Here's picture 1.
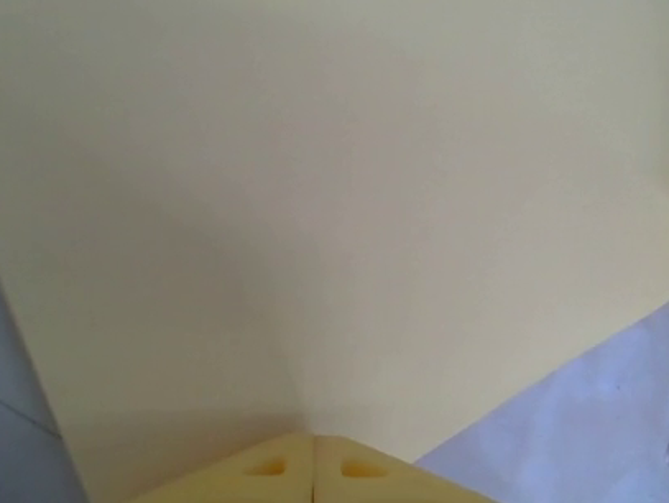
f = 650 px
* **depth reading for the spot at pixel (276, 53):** 9.0 cm
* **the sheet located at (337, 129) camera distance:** 9.6 cm
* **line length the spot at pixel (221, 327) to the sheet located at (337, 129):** 3.4 cm
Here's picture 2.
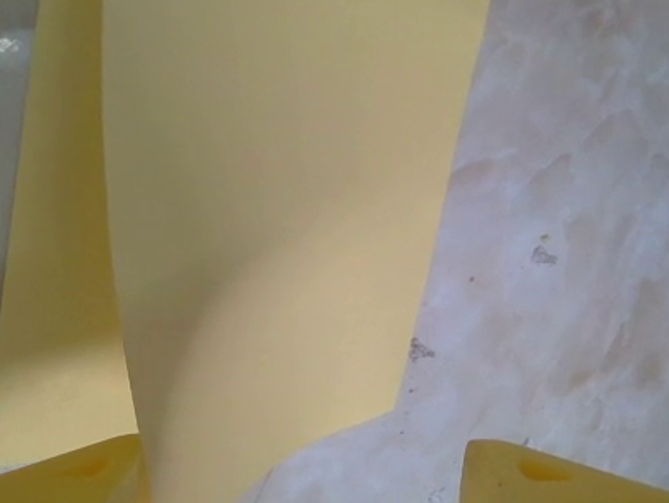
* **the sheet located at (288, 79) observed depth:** 12.1 cm
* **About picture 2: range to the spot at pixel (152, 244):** 11.3 cm
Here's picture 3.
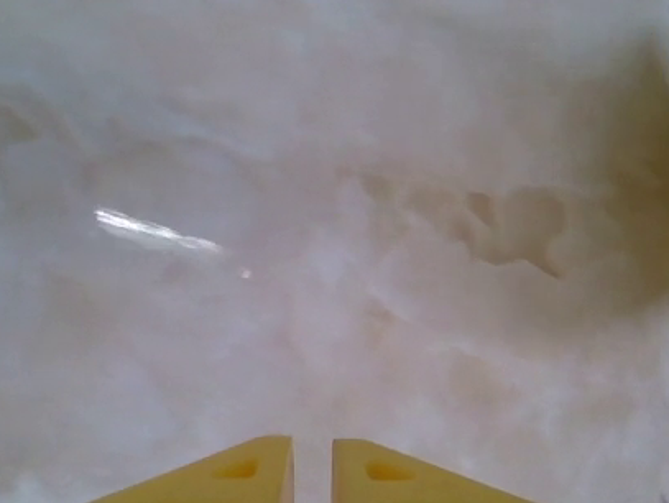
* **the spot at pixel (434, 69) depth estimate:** 19.0 cm
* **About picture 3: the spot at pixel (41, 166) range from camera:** 14.7 cm
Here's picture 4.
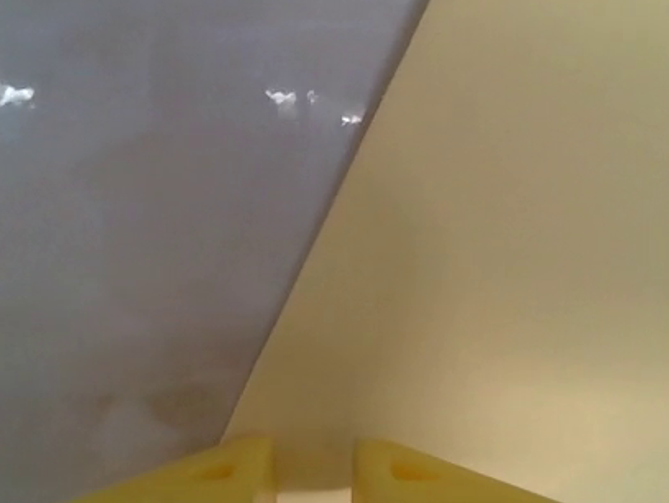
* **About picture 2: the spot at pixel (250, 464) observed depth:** 14.4 cm
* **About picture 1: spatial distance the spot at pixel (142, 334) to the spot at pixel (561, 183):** 7.9 cm
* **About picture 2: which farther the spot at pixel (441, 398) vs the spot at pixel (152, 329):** the spot at pixel (441, 398)
